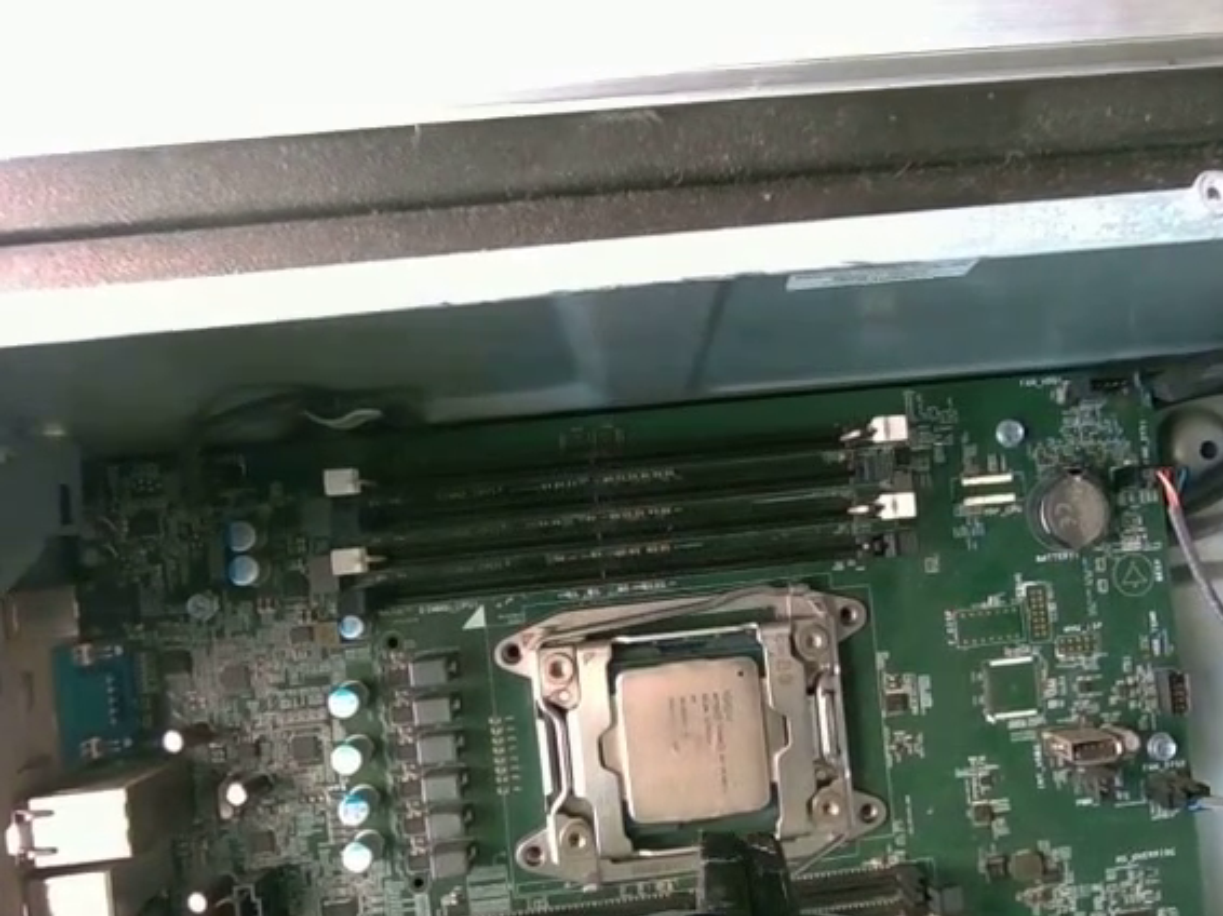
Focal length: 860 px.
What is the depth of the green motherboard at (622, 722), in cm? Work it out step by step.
Real size ≈ 30.1 cm
Edges: (72, 758), (1182, 686)
Size in the image = sqrt((1182 - 72)^2 + (758 - 686)^2) = 1112 px
Depth = focal length * real size / size in the image = 860 * 30.1 / 1112 = 23.3 cm
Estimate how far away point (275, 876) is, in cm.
22.9
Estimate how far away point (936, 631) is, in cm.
24.2
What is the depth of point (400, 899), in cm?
23.2
